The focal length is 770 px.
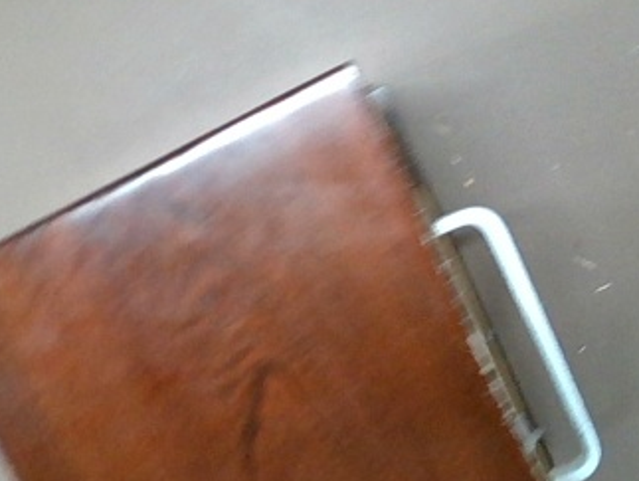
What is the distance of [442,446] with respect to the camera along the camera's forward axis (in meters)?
0.38

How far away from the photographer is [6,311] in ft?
1.27

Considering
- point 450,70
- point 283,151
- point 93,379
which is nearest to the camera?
point 283,151

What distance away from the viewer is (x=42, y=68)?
1.898 feet

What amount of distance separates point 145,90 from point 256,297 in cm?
26.4

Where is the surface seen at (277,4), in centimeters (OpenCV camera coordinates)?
(-3.1, -16.9, 55.9)

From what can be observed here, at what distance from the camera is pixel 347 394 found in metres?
0.38

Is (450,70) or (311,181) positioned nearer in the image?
(311,181)

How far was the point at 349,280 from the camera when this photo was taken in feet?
1.22

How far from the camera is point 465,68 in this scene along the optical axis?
55.4cm

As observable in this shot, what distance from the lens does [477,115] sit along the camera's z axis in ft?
1.83

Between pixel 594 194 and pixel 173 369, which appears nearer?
pixel 173 369

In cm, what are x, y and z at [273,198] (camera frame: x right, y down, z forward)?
(-2.2, -2.0, 36.8)

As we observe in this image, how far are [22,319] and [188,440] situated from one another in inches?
4.22

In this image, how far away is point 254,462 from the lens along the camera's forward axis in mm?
387

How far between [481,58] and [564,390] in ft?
0.78

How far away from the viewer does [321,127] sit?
1.189 ft

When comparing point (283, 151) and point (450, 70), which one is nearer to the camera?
point (283, 151)

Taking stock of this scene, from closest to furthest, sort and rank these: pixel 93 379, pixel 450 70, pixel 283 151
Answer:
pixel 283 151 < pixel 93 379 < pixel 450 70

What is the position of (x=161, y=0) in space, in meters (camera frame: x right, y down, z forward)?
(-0.118, -0.176, 0.565)

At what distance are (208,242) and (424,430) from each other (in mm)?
140

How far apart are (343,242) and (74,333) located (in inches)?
5.77

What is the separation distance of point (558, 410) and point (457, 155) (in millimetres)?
204
